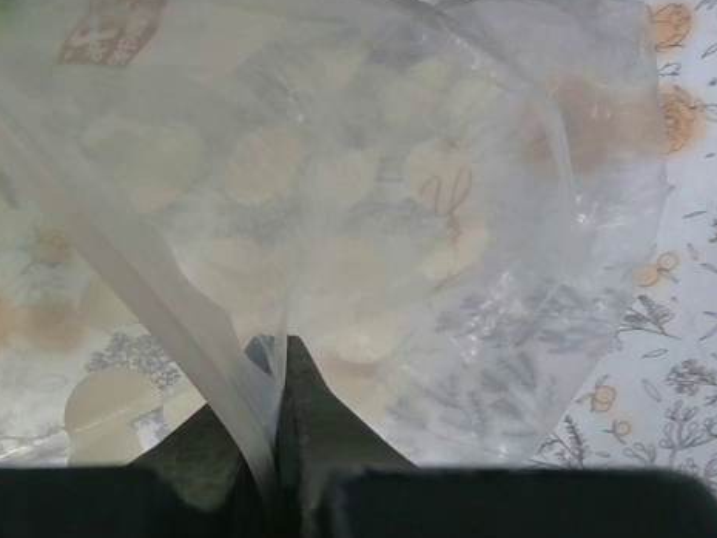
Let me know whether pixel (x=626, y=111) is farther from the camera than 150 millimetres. Yes.
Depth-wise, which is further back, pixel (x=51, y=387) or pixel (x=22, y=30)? Pixel (x=51, y=387).
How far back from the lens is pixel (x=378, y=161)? 302 millimetres.
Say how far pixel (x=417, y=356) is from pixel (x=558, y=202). 96 millimetres.
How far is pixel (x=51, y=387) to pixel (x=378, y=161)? 195 millimetres.
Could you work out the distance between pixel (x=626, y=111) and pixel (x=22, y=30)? 256 millimetres.
